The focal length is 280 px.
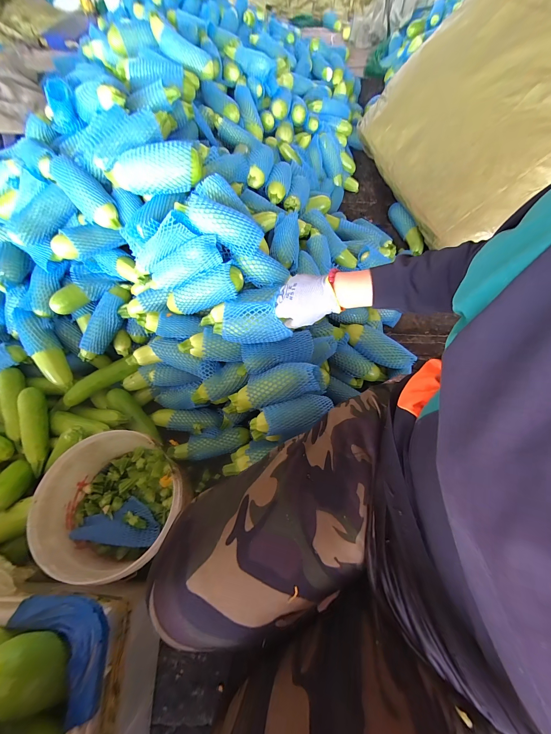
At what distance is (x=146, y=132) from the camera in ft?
2.12

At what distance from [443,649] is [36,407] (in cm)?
89.8

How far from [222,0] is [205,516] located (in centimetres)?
226.3

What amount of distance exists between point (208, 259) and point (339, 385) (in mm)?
489

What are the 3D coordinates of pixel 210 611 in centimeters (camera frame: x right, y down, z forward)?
(-6.6, 24.8, 28.4)

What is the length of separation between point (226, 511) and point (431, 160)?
1292 millimetres

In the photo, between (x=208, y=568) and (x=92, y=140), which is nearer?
(x=208, y=568)

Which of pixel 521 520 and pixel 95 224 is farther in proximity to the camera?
pixel 95 224

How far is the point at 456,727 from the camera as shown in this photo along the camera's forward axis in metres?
0.26

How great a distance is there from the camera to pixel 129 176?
630mm

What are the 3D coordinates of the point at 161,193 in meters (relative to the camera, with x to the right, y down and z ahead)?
(-0.268, -0.409, 0.657)

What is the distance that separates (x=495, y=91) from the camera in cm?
87.7

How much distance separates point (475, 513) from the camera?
0.17m

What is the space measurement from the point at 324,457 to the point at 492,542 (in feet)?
0.74

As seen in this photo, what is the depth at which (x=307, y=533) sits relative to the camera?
0.32 meters

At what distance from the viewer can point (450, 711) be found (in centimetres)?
27.0

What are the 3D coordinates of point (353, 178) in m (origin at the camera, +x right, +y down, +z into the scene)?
(0.351, -0.850, 1.262)

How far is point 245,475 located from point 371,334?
57.3 centimetres

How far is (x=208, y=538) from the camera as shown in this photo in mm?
318

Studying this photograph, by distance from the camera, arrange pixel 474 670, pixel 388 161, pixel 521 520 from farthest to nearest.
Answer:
pixel 388 161, pixel 474 670, pixel 521 520

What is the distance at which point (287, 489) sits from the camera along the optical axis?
13.44 inches

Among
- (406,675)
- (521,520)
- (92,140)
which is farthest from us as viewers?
(92,140)

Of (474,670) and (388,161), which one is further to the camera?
(388,161)
